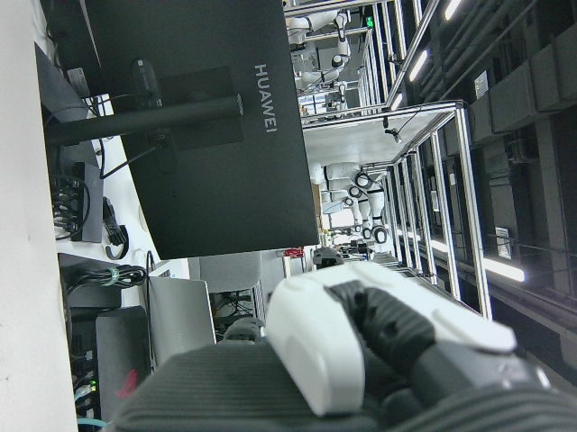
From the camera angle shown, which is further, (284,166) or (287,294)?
(284,166)

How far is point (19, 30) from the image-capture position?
54.1 centimetres

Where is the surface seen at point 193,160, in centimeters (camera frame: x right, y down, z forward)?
(-17.4, -10.6, 75.4)

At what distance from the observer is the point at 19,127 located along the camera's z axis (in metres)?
0.521

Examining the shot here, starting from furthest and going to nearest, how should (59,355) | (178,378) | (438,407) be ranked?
(59,355)
(178,378)
(438,407)

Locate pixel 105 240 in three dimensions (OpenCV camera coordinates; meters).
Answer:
(-0.361, 0.043, 0.821)

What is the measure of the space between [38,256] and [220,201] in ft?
1.046

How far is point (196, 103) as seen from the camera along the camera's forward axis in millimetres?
653

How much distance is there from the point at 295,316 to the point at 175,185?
0.723 meters

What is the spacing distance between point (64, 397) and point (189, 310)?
342 millimetres

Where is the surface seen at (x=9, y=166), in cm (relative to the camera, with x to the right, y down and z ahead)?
(-33.6, -6.4, 49.9)

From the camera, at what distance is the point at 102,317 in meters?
0.701

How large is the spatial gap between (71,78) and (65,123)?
16.5 centimetres

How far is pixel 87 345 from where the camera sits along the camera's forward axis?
67.4cm

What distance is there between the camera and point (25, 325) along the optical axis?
49.7 cm

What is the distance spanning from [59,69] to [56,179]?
206 millimetres

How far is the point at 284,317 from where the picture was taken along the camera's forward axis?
99 mm

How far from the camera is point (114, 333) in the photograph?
0.727m

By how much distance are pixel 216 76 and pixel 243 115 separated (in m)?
0.075

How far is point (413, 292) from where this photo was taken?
10.5 centimetres

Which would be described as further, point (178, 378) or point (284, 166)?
point (284, 166)

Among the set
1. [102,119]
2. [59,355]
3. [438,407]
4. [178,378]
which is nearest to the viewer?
[438,407]

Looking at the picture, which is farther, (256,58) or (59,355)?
(256,58)
